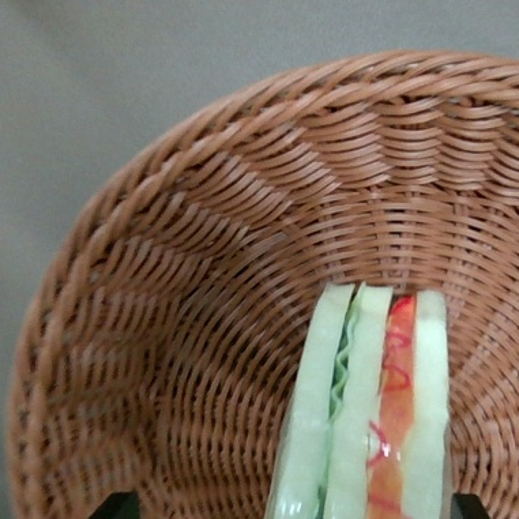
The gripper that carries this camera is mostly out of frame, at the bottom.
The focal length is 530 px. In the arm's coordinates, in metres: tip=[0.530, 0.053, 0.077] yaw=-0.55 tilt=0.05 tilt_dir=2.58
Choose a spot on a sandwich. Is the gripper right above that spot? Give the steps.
Sandwich: pixel (354, 476)
Spot straight below the gripper: (299, 501)
Offset right in the picture ≈ 0.018 m
Offset up in the picture ≈ 0.010 m
Picture right, in the arm's axes = (cos(yaw), sin(yaw)) = (cos(-0.55), sin(-0.55)) = (0.853, -0.523)
Picture up, in the arm's axes = (-sin(yaw), cos(yaw)) = (0.523, 0.853)
Move = offset right · picture right + offset up · picture up = 0.018 · (0.853, -0.523) + 0.010 · (0.523, 0.853) = (0.021, -0.001) m
Goal = tip + move = (0.530, 0.053) + (0.021, -0.001) = (0.551, 0.052) m
Distance to move = √(0.021² + (-0.001)²) = 0.021 m
Lined up (within 0.02 m)? 0.021 ≥ 0.02, so no
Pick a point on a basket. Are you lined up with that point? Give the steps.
Basket: pixel (172, 353)
Spot straight below the gripper: (299, 501)
Offset right in the picture ≈ -0.063 m
Offset up in the picture ≈ 0.033 m
Picture right, in the arm's axes = (cos(yaw), sin(yaw)) = (cos(-0.55), sin(-0.55)) = (0.853, -0.523)
Picture up, in the arm's axes = (-sin(yaw), cos(yaw)) = (0.523, 0.853)
Move = offset right · picture right + offset up · picture up = -0.063 · (0.853, -0.523) + 0.033 · (0.523, 0.853) = (-0.036, 0.061) m
Goal = tip + move = (0.530, 0.053) + (-0.036, 0.061) = (0.494, 0.114) m
Distance to move = √((-0.036)² + 0.061²) = 0.071 m
Lined up (within 0.02 m)? 0.071 ≥ 0.02, so no
